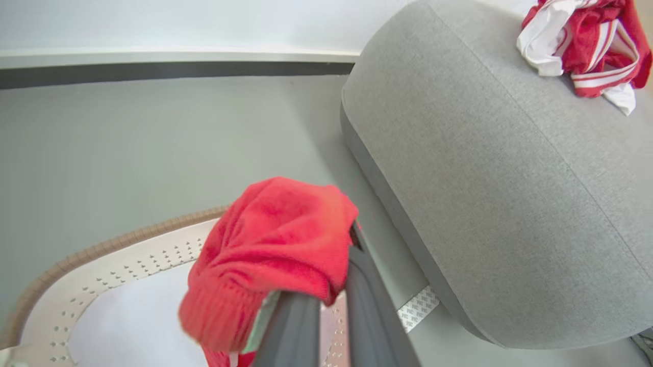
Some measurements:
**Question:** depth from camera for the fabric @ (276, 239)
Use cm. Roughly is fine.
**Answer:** 8 cm

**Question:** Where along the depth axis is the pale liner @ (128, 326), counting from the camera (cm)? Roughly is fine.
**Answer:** 26 cm

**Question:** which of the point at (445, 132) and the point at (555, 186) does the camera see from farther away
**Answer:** the point at (445, 132)

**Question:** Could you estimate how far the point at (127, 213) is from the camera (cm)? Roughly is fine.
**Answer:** 37 cm

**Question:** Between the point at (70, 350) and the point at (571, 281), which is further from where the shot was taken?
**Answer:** the point at (571, 281)

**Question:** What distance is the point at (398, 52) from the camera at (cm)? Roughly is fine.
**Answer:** 37 cm

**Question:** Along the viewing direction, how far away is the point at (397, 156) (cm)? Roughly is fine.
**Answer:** 42 cm

